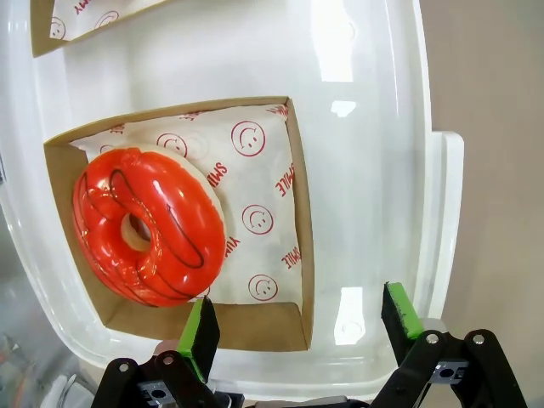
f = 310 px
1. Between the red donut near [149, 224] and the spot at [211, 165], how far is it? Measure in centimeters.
4.5cm.
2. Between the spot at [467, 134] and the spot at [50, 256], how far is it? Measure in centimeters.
30.6cm.
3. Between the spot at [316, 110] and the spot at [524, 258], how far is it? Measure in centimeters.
17.4cm.
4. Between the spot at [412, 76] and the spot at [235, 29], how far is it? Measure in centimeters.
8.7cm.
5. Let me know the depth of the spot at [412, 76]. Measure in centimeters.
12.1cm.
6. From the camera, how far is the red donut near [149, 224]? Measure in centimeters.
14.0cm.
